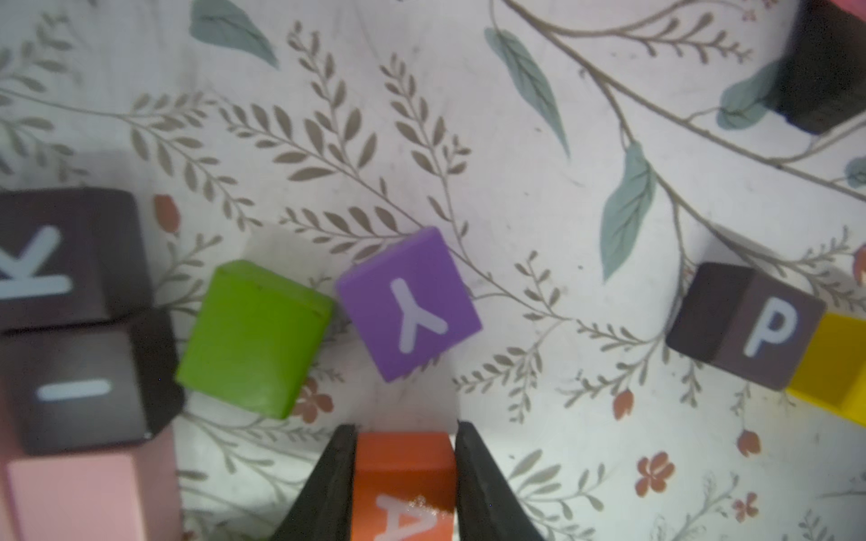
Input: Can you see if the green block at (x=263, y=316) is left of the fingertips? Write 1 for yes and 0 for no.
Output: 1
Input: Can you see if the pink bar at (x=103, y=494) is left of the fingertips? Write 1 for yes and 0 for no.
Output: 1
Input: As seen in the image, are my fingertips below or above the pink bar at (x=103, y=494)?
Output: above
